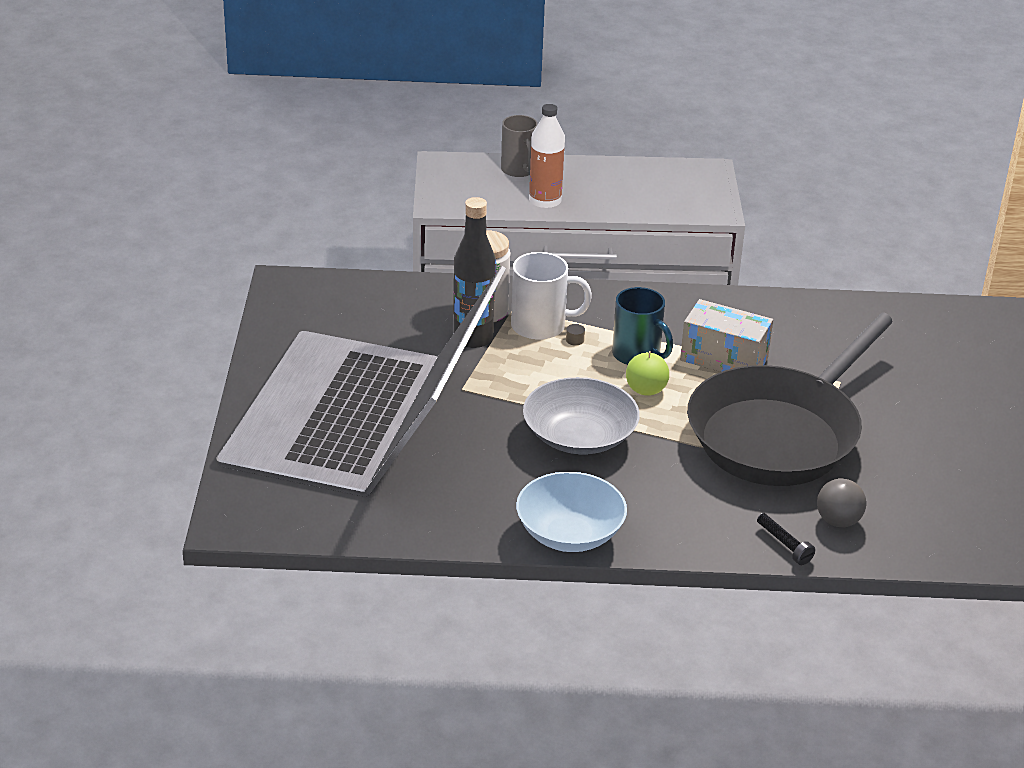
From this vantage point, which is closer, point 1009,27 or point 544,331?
point 544,331

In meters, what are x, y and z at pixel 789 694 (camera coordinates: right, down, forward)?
(0.500, 0.559, 3.423)

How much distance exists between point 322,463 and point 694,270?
162.0 centimetres

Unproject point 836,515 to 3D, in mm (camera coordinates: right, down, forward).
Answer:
(421, 171, 2468)

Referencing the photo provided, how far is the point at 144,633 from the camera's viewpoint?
3.496 m

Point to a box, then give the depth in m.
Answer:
(725, 337), 2.733 m

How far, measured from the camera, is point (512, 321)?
111.73 inches

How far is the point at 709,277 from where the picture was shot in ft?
12.697

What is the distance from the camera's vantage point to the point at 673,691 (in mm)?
3420

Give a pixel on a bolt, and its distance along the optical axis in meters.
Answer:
(788,540), 2.447 meters

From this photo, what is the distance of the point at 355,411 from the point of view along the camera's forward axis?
2.652 meters

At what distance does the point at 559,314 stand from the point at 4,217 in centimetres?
226.4

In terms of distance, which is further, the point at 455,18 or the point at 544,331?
the point at 455,18

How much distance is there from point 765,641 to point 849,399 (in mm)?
991

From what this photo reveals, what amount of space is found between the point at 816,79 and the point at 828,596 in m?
2.152

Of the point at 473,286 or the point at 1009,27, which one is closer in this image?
the point at 473,286

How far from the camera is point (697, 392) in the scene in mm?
2658

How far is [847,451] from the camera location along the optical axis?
8.389ft

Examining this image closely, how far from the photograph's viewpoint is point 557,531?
2.473 meters
